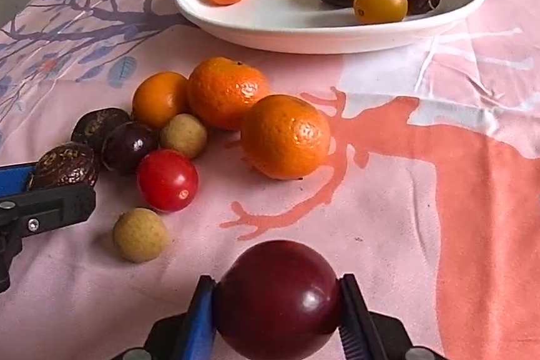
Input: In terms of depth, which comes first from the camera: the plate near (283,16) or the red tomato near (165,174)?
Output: The red tomato.
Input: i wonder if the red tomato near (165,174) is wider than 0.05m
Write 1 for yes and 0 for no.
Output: 0
